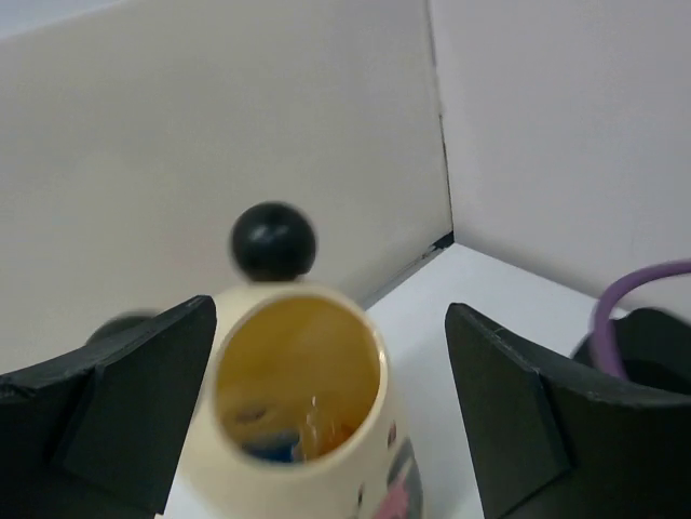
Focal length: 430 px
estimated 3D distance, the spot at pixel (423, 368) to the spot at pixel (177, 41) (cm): 55
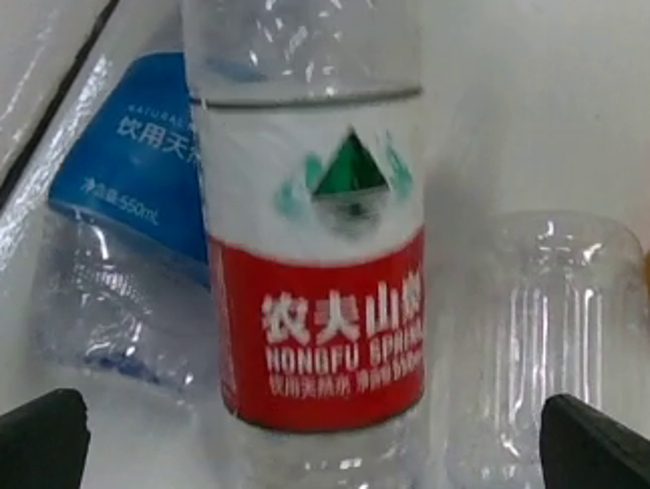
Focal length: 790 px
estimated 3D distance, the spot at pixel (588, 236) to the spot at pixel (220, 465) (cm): 17
